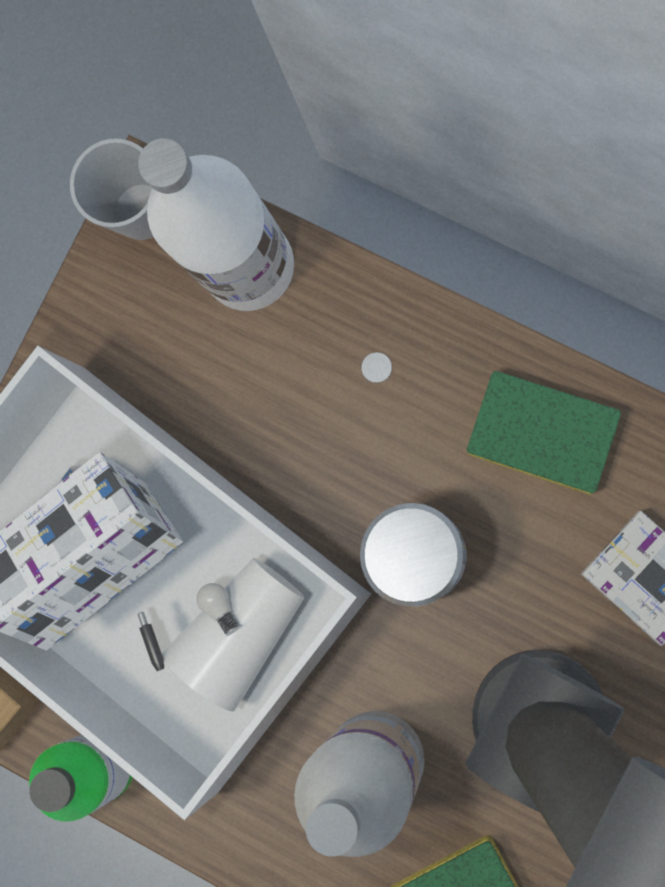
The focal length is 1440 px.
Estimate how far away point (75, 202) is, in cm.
110.0
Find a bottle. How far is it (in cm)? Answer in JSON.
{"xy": [359, 785], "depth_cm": 89.7}
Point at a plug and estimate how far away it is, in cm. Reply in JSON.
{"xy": [151, 643], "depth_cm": 108.8}
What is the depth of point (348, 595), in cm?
102.0
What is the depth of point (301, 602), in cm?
114.1
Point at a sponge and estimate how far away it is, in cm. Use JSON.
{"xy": [543, 432], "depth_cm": 110.6}
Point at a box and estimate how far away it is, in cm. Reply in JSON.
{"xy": [635, 574], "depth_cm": 108.8}
